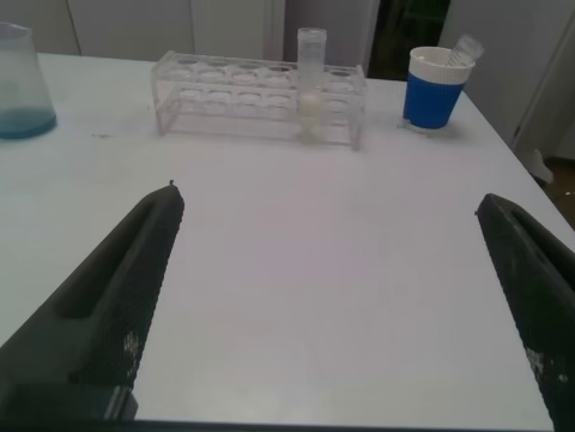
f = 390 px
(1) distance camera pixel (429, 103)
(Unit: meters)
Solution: 0.474m
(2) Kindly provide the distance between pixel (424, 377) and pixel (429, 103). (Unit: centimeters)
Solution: 34.7cm
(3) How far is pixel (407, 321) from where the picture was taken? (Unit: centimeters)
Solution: 27.1cm
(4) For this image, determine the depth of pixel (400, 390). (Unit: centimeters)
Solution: 23.2cm
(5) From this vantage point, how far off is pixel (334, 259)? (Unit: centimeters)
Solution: 31.5cm
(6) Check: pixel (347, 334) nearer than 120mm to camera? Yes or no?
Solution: No
